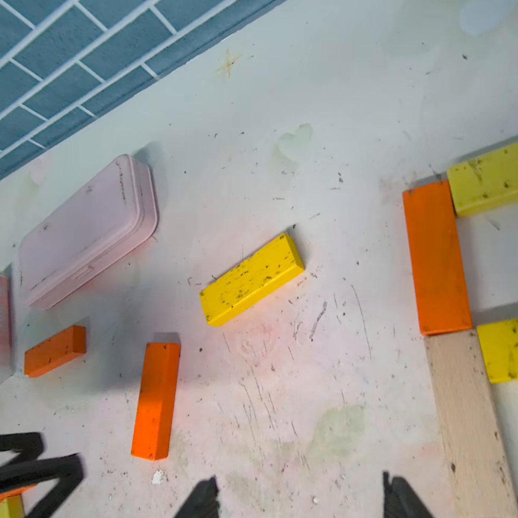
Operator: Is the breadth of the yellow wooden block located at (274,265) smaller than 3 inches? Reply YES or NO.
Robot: YES
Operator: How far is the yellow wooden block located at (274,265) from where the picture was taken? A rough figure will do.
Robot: 11 inches
